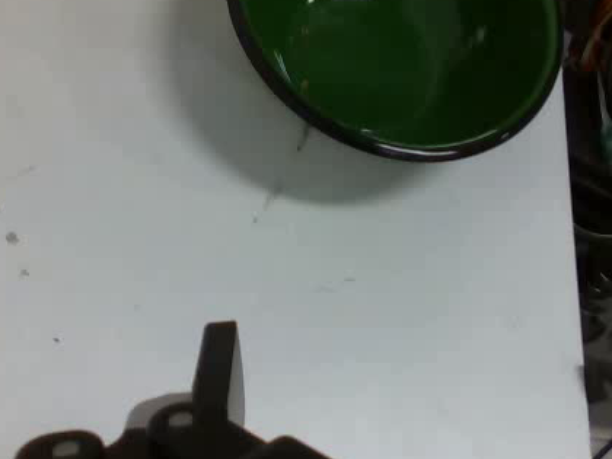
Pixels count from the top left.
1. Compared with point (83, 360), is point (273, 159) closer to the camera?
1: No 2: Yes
1
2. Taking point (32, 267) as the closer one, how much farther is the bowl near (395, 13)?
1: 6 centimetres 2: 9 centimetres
2
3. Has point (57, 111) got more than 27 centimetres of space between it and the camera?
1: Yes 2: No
1
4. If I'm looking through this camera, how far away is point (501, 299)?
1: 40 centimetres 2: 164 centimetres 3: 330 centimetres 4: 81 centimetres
1
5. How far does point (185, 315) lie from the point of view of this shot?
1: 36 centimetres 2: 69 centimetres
1
